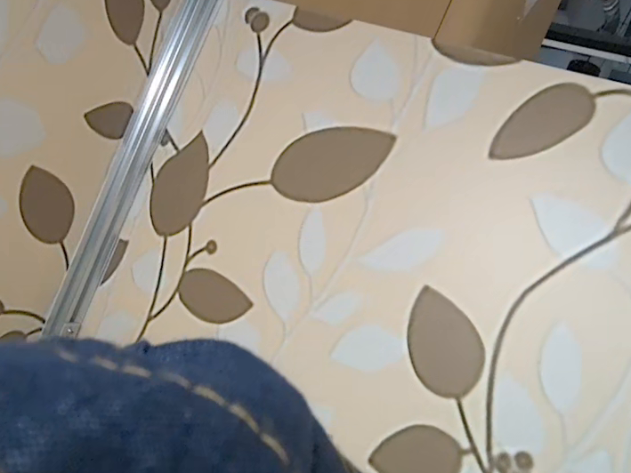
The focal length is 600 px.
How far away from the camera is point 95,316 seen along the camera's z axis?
0.800 meters

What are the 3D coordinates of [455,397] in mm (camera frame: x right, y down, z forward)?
(121, 136, 578)

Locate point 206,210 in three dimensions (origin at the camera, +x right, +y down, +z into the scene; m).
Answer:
(-0.138, -0.032, 0.729)

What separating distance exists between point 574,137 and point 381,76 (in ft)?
0.626

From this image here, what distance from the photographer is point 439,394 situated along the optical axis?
585 millimetres

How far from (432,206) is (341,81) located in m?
0.166

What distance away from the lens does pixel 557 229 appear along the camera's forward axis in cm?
55.2

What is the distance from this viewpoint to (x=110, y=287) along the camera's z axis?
0.792 m

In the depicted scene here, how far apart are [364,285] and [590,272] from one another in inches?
7.78

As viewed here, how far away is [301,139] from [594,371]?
1.133ft

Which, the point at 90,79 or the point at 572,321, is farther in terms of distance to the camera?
the point at 90,79

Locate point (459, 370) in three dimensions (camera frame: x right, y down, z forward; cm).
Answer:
(12.6, 11.2, 57.9)

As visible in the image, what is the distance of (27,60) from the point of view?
2.011 ft

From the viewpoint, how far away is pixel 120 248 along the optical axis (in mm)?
789

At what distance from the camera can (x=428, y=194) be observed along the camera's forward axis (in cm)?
60.6

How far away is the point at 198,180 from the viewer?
73.9cm

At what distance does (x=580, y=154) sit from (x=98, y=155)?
54.4cm

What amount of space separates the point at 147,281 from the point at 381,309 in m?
0.319

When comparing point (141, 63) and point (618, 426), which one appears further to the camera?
point (141, 63)

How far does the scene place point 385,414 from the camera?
23.81 inches

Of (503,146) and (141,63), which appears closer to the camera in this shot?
(503,146)
